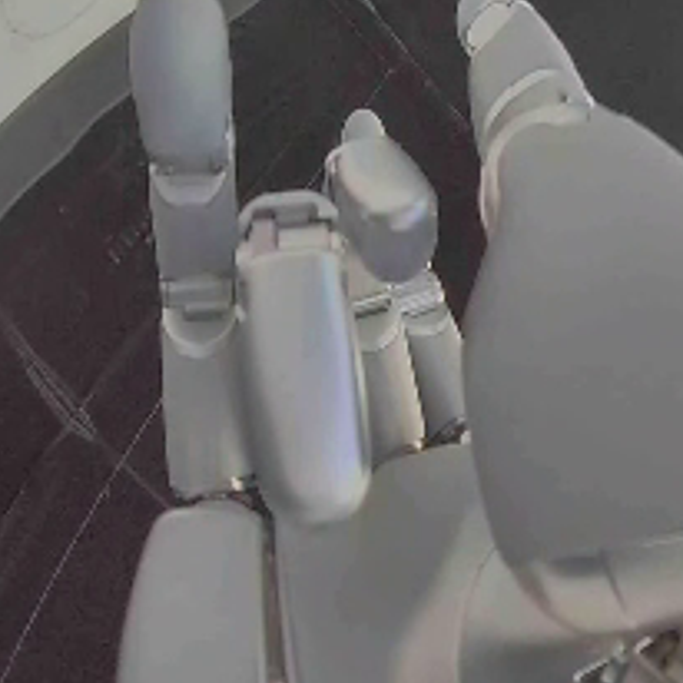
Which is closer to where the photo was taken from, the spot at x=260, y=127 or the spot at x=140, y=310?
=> the spot at x=140, y=310
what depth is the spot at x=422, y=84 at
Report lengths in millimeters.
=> 1028 mm
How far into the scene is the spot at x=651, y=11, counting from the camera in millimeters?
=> 702 mm
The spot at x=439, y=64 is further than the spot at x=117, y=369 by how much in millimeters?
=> 264 mm
